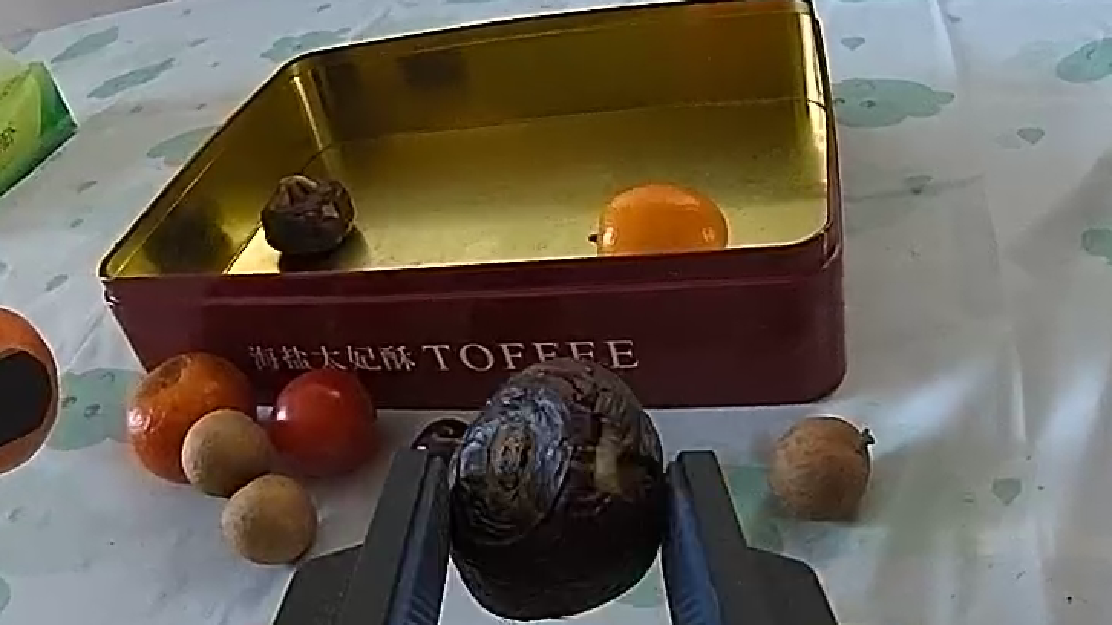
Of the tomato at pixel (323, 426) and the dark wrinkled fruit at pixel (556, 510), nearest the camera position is the dark wrinkled fruit.
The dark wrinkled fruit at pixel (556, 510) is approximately 0.027 metres in width.
